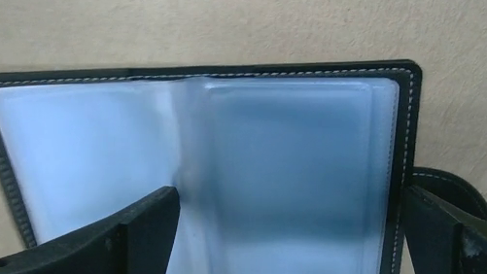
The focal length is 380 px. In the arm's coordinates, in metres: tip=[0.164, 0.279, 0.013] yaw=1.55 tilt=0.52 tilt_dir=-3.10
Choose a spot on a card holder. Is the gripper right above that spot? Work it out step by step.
Card holder: at (209, 188)
Where the gripper would land: (290, 194)
Offset right in the picture ~ -0.032 m
Offset up in the picture ~ 0.002 m
Picture right, in the arm's axes = (cos(yaw), sin(yaw)) = (cos(1.55), sin(1.55)) = (0.021, 1.000)
Picture up, in the arm's axes = (-sin(yaw), cos(yaw)) = (-1.000, 0.021)
Move = offset right * picture right + offset up * picture up = -0.032 * (0.021, 1.000) + 0.002 * (-1.000, 0.021) = (-0.003, -0.032) m
New position = tip + move = (0.164, 0.279) + (-0.003, -0.032) = (0.161, 0.247) m
Distance to move = sqrt((-0.003)**2 + (-0.032)**2) = 0.032 m
Lined up (within 0.02 m)? 0.032 >= 0.02, so no
